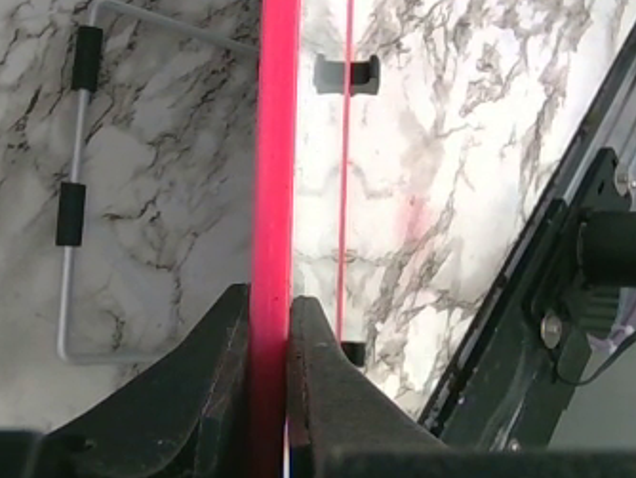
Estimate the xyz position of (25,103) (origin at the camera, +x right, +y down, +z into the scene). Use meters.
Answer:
(-0.117, -0.054, 0.292)

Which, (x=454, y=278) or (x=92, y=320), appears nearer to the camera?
(x=92, y=320)

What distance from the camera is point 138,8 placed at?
0.326m

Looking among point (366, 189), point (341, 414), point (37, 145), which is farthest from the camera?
point (366, 189)

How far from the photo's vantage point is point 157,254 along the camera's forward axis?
33.9 centimetres

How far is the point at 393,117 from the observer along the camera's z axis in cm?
46.0

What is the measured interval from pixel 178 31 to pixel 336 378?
0.279 meters

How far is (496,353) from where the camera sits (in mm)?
546

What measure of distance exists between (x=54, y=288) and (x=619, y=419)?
22.48 inches

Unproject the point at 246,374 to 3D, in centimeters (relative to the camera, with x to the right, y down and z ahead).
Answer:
(-1.0, 1.8, 9.9)

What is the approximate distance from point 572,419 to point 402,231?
27.8 cm

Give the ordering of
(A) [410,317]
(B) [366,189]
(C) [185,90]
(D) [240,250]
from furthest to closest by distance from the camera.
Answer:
(A) [410,317] > (B) [366,189] > (D) [240,250] > (C) [185,90]

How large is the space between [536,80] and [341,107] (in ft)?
0.760

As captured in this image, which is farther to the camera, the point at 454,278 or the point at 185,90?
the point at 454,278

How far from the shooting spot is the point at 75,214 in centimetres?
30.7

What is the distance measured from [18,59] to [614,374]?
59.1 centimetres

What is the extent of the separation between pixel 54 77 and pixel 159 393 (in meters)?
0.242

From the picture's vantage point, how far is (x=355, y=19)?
0.433m

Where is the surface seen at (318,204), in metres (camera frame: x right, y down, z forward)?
(0.000, -0.019, 0.414)

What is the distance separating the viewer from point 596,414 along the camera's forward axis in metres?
0.664

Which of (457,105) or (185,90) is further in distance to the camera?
(457,105)

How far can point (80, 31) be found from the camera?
1.004ft

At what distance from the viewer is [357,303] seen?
0.438 meters
